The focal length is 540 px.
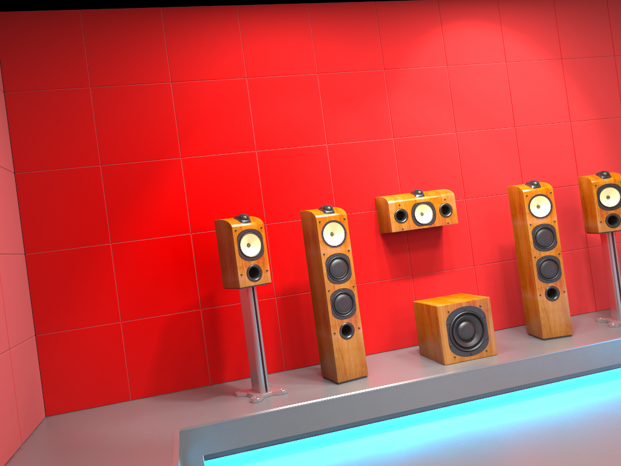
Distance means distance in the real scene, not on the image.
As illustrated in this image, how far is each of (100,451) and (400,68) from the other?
3.09 meters

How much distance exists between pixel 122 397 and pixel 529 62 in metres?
3.80

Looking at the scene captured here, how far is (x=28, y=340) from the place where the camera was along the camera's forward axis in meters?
3.14

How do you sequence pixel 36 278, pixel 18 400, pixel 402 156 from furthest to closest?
pixel 402 156, pixel 36 278, pixel 18 400

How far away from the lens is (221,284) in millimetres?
3552

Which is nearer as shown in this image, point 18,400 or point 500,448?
point 500,448

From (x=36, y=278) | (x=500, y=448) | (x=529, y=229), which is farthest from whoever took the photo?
(x=529, y=229)

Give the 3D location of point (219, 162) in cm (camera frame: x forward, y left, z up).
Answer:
(358, 60, 47)

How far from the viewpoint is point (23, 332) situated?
3.07 m

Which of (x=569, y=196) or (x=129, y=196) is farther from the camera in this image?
(x=569, y=196)

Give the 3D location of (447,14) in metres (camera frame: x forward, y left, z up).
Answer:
(4.02, -1.02, 1.63)

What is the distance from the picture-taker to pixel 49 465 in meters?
2.45

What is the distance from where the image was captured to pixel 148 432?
273 centimetres

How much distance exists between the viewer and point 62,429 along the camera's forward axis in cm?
297

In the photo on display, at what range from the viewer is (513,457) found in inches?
96.8

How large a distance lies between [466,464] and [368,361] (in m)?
1.20

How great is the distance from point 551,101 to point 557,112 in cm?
10

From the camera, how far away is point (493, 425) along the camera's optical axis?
2.87 m

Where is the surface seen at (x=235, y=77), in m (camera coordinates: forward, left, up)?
(3.63, 0.51, 1.05)

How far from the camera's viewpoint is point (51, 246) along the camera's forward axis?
3322 mm

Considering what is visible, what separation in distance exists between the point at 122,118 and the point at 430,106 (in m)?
2.16

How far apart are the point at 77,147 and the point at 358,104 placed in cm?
190

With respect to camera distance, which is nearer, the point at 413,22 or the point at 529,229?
the point at 529,229
